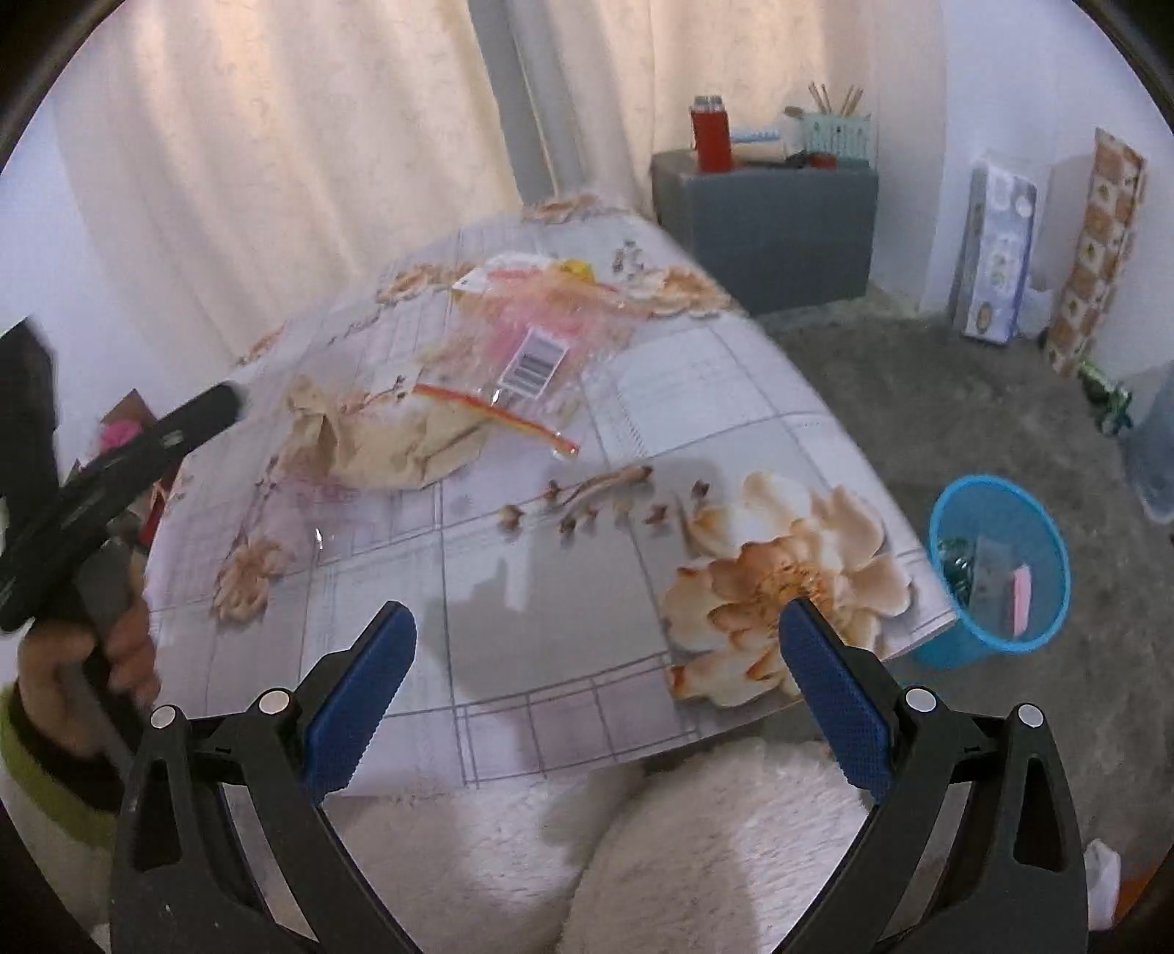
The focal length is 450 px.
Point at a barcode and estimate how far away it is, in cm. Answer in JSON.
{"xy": [532, 365], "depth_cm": 28.4}
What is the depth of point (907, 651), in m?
0.157
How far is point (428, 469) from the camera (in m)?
0.273
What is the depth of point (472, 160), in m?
0.839
